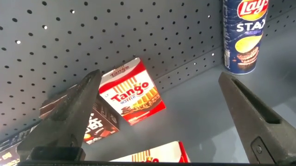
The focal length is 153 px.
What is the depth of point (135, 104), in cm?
32.9
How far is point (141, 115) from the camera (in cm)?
35.9
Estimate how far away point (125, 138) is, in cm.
35.6
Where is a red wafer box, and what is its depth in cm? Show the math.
Position in the image: (132, 94)
Edge pixels: (109, 104), (153, 81)
Size in pixels = √((153 − 109)² + (104 − 81)²) = 50 px
Actual size ≈ 9.9 cm
Depth = focal length × actual size / size in pixels = 153 × 9.9 / 50 = 30.3 cm
